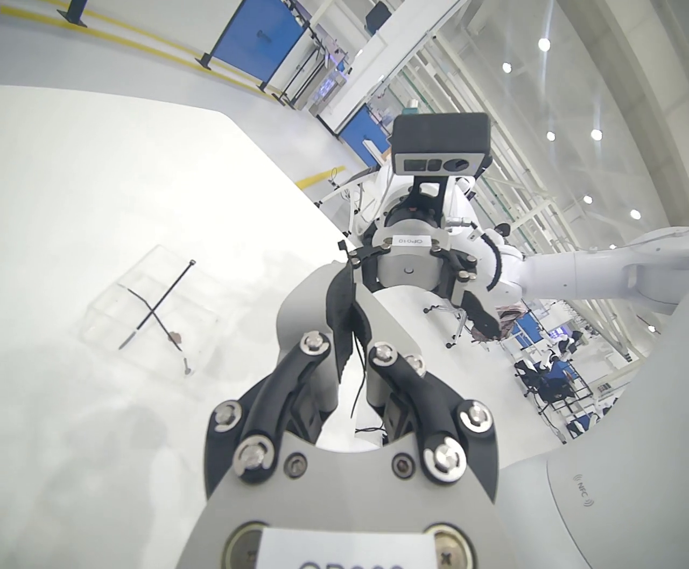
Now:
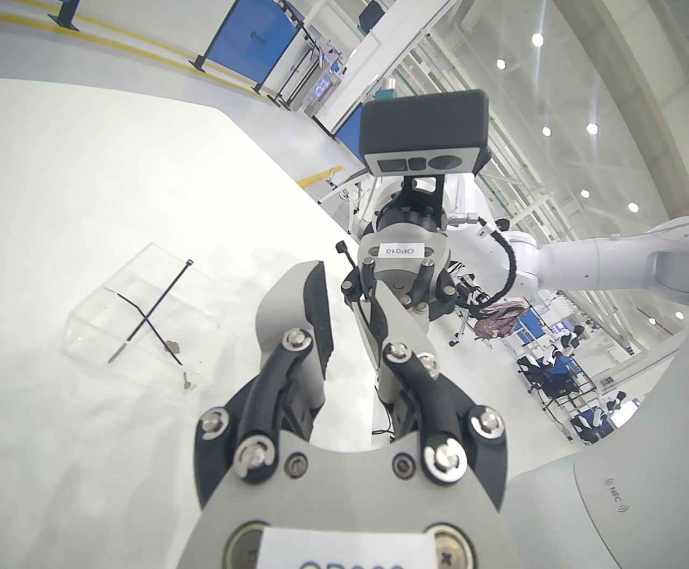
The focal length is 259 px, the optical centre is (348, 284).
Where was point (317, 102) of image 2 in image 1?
[322, 102]
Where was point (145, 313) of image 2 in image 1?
[152, 307]
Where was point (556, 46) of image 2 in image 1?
[562, 51]
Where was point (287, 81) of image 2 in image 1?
[292, 80]
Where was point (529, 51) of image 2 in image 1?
[535, 56]
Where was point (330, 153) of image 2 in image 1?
[333, 152]
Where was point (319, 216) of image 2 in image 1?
[317, 219]
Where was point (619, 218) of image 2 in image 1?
[621, 225]
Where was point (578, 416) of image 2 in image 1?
[574, 421]
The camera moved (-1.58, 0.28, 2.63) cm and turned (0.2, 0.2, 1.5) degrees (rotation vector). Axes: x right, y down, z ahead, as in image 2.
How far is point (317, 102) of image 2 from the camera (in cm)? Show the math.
Match in image 1: (322, 102)
Lens distortion: small
Corrected for the turn = (322, 102) rotated by (-0.2, -0.2, -1.5) degrees = (316, 104)
Disparity in y = 104 - 102 = 2 px, too small to triangulate
Estimated depth ~ 413.0 cm
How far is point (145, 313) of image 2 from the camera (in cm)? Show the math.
Match in image 1: (152, 307)
Lens distortion: too large to triangulate
Estimated depth ~ 21.3 cm
